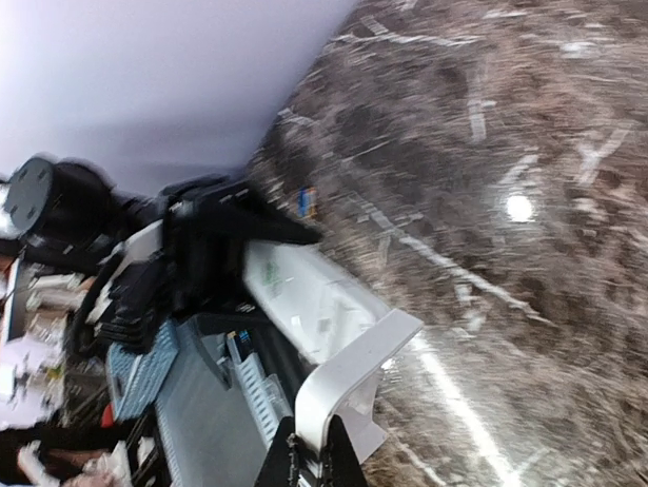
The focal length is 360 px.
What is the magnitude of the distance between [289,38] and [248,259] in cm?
48.0

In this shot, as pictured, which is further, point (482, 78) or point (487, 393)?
point (482, 78)

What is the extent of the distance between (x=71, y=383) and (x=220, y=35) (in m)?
3.483

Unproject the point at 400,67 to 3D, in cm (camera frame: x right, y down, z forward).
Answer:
(10.0, -22.4, 41.9)

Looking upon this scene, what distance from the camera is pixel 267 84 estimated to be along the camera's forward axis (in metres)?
0.599

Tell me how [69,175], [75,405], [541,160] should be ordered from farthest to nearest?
[75,405] → [541,160] → [69,175]

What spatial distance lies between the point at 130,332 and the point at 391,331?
12.6 cm

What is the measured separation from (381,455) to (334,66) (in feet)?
1.755

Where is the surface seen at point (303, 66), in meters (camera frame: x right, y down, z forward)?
(-0.034, -0.321, 0.604)

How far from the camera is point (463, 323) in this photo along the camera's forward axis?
29.5 centimetres

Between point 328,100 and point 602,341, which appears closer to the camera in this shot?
point 602,341

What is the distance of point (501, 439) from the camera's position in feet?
0.787

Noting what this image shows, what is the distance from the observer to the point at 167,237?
218 mm

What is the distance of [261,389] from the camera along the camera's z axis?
0.465 m

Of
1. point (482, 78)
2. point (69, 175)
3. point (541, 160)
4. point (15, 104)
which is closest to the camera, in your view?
point (69, 175)

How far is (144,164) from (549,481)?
2.349 feet

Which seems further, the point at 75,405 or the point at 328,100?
the point at 75,405

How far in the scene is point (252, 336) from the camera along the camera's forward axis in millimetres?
514

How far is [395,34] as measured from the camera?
0.439 meters

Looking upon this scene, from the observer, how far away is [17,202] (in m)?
0.182

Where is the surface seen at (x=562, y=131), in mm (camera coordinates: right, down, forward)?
(209, -98, 259)

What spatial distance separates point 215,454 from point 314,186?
0.465 meters

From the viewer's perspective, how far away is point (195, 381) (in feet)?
2.008
